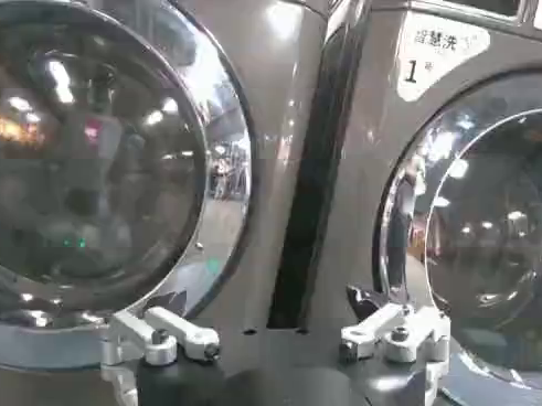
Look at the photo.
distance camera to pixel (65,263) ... 0.560 meters
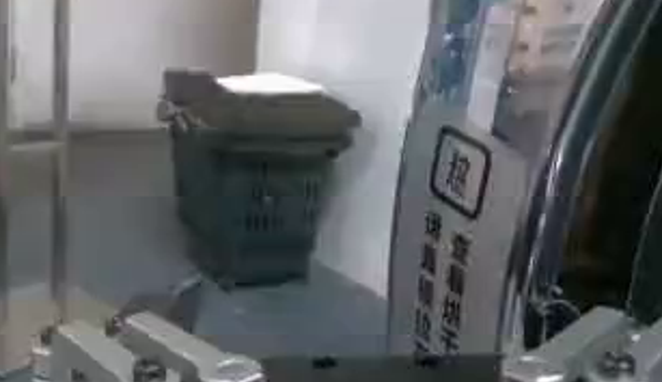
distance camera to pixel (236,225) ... 1.613 meters
